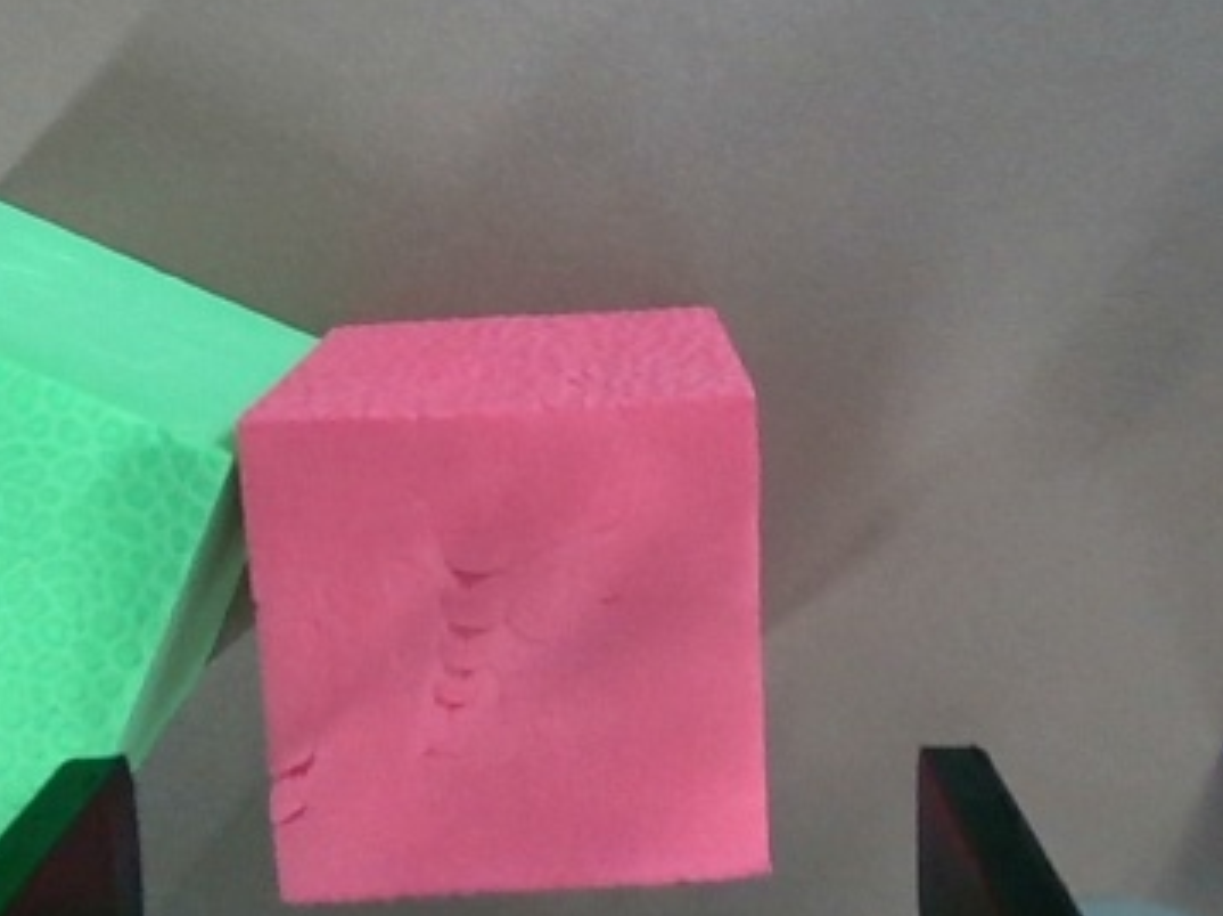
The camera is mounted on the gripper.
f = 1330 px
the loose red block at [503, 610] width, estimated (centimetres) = 5.9
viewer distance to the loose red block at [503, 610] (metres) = 0.155
